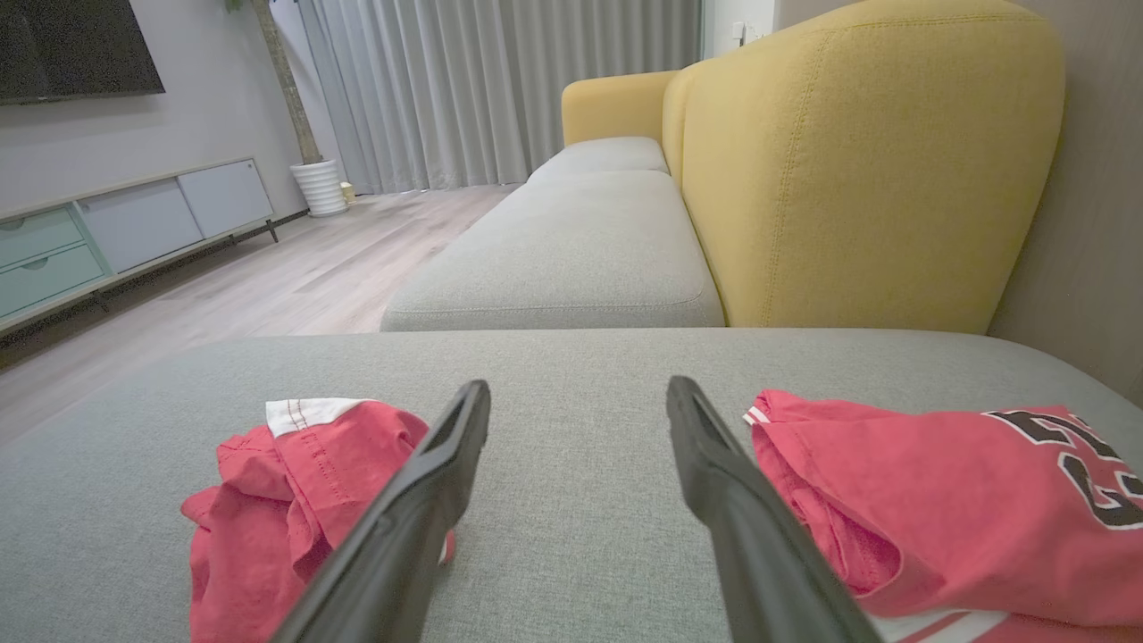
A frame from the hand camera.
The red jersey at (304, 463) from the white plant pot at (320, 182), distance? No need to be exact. About 3698 mm, straight-line.
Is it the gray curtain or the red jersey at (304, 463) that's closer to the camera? The red jersey is the nearer one.
